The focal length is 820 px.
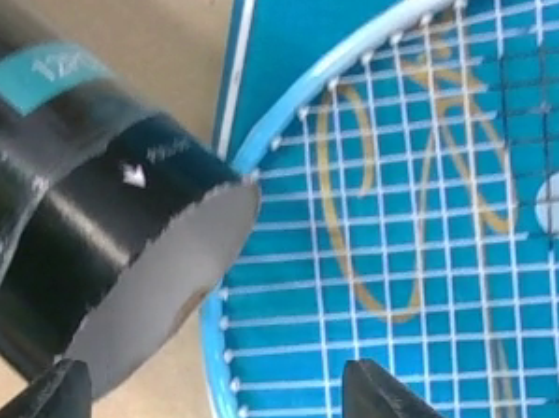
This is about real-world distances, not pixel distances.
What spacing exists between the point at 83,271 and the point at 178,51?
0.118m

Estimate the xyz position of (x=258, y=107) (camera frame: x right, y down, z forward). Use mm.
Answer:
(-6, -29, 237)

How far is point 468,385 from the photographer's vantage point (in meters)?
0.228

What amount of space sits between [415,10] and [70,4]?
110 millimetres

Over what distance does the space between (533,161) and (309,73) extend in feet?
0.211

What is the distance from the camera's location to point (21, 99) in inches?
6.35

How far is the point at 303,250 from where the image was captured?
234 millimetres

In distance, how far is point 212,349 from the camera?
236 mm

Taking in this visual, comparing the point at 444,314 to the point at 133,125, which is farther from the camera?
the point at 444,314

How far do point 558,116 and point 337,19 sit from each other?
65 mm

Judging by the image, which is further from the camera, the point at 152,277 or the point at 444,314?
the point at 444,314

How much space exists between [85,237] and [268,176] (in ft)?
0.293

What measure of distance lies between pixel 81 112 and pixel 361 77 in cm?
9.2

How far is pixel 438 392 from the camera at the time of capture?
0.753 feet

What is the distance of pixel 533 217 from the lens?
0.735ft

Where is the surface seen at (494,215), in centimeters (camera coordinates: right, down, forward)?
(5.8, 0.2, 22.6)

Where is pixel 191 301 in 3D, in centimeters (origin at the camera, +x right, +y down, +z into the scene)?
(-2.1, 2.2, 18.8)

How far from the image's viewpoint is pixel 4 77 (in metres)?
0.163

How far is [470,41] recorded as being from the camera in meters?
0.224

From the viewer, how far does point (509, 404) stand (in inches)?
8.93
